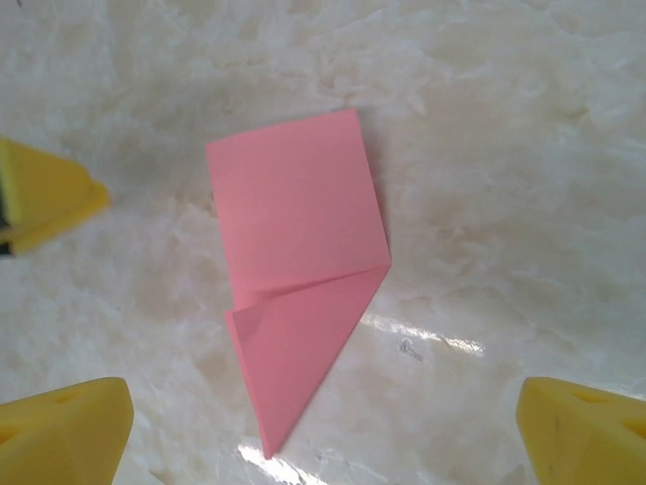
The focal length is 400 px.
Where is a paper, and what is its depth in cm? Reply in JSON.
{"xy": [308, 257], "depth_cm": 24.0}
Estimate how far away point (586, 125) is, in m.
0.21
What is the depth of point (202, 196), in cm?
30.2
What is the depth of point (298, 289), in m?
0.24
